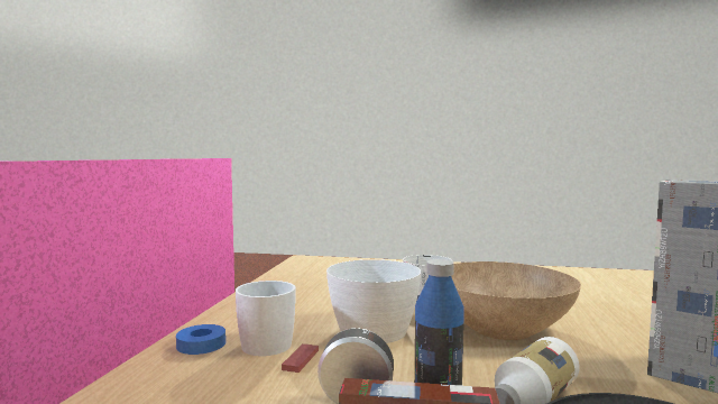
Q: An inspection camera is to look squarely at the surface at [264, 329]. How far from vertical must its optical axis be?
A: 85 degrees
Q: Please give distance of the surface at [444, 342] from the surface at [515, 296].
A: 386 mm
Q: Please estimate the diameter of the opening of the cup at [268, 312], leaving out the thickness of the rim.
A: 81 mm
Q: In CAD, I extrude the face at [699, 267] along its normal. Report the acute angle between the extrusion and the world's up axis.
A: 90 degrees
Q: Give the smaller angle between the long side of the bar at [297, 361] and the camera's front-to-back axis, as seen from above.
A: 16 degrees
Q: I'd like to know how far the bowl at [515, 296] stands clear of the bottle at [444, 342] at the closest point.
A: 133 mm
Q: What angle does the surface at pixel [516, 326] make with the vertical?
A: 42 degrees
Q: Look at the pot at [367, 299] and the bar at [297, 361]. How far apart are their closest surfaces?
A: 56 mm
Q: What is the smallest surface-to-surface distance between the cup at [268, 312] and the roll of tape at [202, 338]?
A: 24 mm
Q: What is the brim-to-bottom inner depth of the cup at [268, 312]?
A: 80 mm
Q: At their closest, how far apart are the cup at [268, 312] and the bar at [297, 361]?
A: 18 mm
